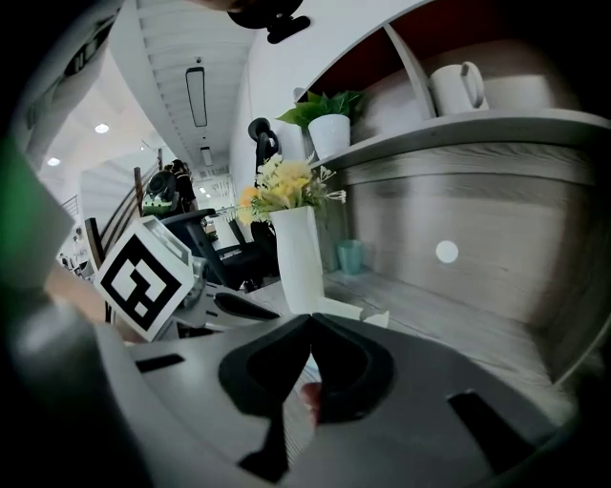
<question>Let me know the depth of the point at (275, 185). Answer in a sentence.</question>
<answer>The point at (275, 185) lies at roughly 0.238 m from the camera.</answer>
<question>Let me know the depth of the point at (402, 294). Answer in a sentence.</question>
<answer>The point at (402, 294) lies at roughly 0.311 m from the camera.</answer>
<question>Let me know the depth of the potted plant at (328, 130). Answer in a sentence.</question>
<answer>The potted plant at (328, 130) lies at roughly 0.280 m from the camera.</answer>
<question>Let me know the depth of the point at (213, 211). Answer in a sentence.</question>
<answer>The point at (213, 211) lies at roughly 0.493 m from the camera.</answer>
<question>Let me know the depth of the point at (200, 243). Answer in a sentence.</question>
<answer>The point at (200, 243) lies at roughly 0.491 m from the camera.</answer>
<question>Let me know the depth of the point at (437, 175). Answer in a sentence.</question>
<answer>The point at (437, 175) lies at roughly 0.218 m from the camera.</answer>
